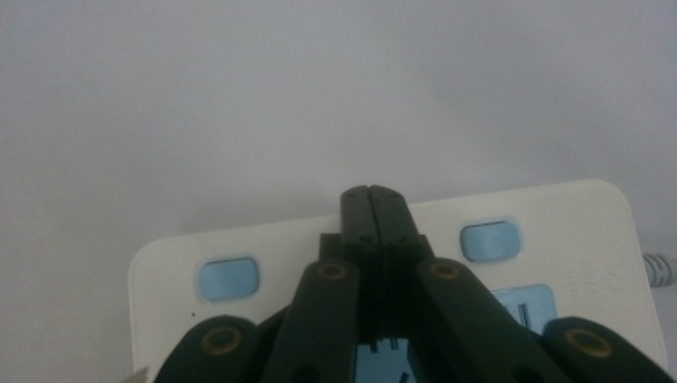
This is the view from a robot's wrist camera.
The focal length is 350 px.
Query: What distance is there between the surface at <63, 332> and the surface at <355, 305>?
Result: 5 in
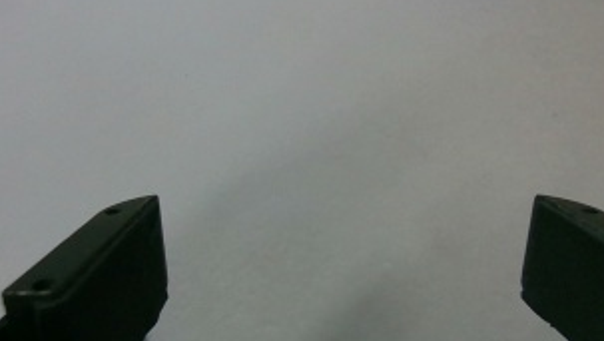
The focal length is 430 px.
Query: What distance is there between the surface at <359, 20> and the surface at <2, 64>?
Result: 8 in
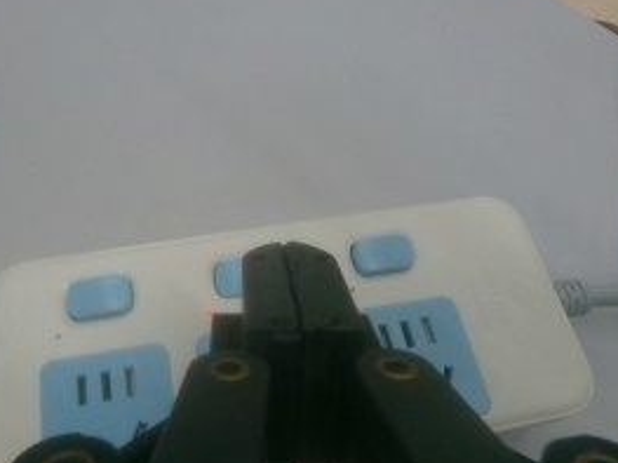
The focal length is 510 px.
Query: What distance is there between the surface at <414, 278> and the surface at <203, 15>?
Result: 6 in
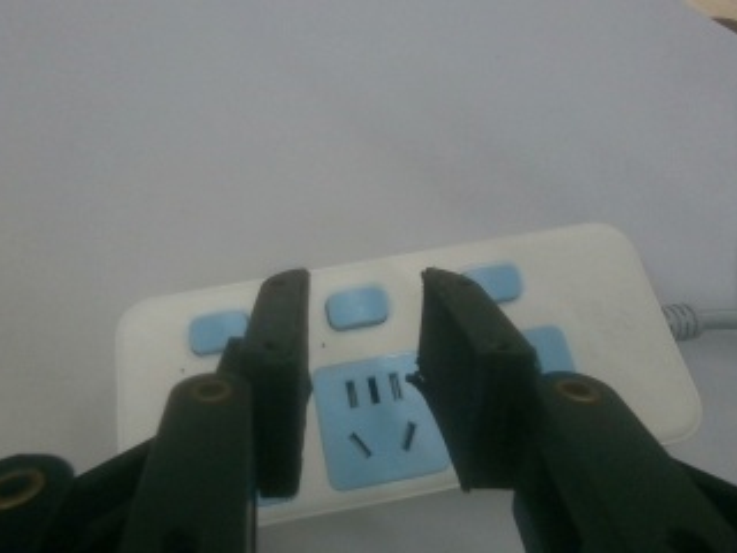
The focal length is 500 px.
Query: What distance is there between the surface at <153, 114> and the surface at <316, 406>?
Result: 6 in
